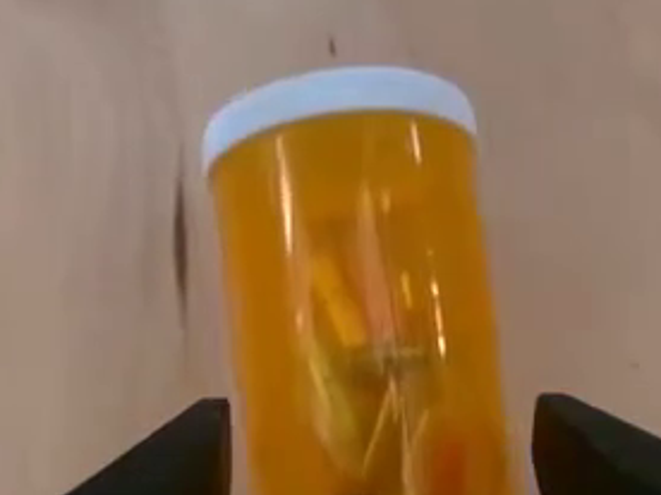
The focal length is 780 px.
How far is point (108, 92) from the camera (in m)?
0.159
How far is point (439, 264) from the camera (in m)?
0.098
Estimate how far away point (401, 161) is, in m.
0.099
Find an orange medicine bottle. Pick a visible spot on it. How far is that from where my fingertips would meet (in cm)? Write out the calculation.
Where the fingertips would meet: at (399, 436), depth: about 10.9 cm
Orange medicine bottle: at (360, 326), depth: about 9.4 cm
Ahead = object depth - fingertip depth = 9.4 - 10.9 = -1.5 cm
Right of the fingertips: about -0.6 cm
Down from the fingertips: about -1.6 cm
Distance = sqrt(ahead^2 + right^2 + down^2) = sqrt((-1.5)^2 + (-0.6)^2 + (-1.6)^2) = 2.3 cm
